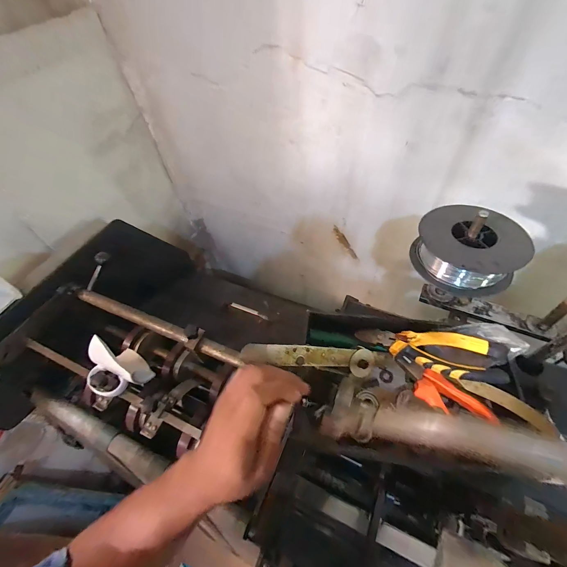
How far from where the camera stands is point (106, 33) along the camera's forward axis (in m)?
0.657

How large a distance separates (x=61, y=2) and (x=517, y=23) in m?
0.822

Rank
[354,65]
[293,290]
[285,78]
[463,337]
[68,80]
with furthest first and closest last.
[293,290], [68,80], [285,78], [354,65], [463,337]

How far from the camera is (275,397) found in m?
0.237

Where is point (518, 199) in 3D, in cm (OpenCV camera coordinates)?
(45.1, -16.1, 55.0)

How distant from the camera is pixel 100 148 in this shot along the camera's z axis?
0.764 metres

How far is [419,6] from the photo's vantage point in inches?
16.80

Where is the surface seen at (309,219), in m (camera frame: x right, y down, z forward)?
(0.077, -0.191, 0.854)

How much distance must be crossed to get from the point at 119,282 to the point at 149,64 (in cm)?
54.0

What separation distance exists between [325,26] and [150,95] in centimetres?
52.8

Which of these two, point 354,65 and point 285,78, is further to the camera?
point 285,78

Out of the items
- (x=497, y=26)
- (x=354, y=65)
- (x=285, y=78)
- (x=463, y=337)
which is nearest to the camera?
(x=463, y=337)

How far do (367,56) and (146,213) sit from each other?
785 mm

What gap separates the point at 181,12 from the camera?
1.879ft

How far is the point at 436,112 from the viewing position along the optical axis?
1.666 ft

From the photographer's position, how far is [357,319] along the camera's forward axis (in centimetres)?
36.7

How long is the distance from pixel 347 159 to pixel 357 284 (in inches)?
17.03

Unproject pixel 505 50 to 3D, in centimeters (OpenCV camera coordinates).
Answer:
(32.0, -33.6, 41.4)

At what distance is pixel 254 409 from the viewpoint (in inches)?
8.99

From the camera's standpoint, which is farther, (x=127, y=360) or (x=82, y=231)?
(x=82, y=231)

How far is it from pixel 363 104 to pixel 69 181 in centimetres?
74.5

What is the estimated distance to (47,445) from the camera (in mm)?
856

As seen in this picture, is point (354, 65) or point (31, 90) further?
point (31, 90)
